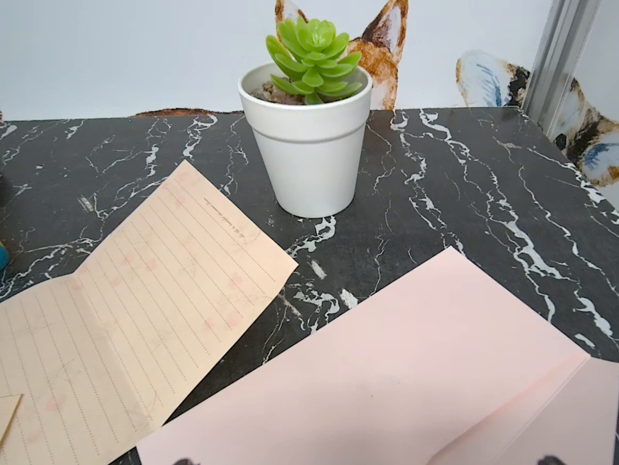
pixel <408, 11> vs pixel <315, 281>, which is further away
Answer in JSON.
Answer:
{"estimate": "pixel <408, 11>"}
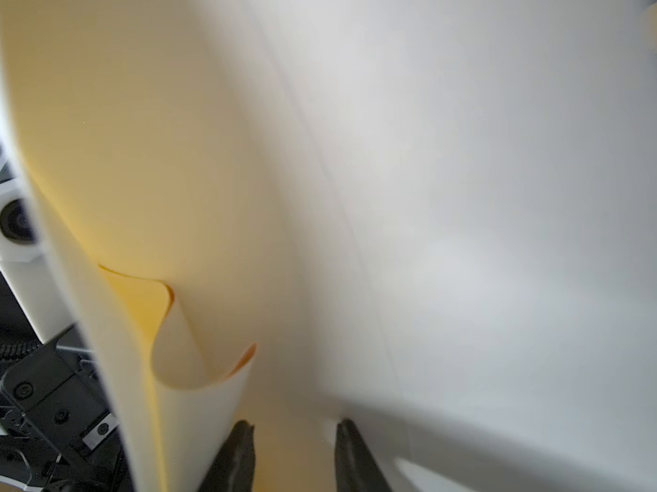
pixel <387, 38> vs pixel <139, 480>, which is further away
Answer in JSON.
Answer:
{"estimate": "pixel <139, 480>"}
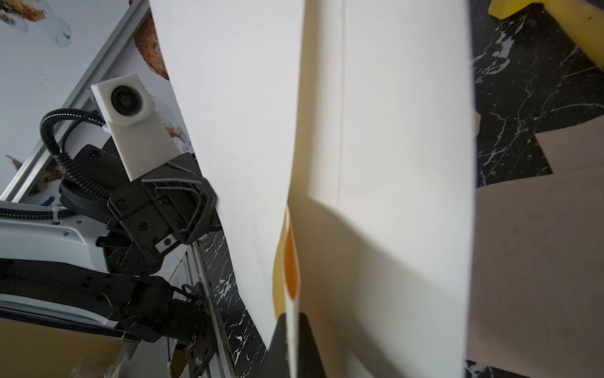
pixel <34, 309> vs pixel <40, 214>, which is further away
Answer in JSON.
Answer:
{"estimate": "pixel <34, 309>"}
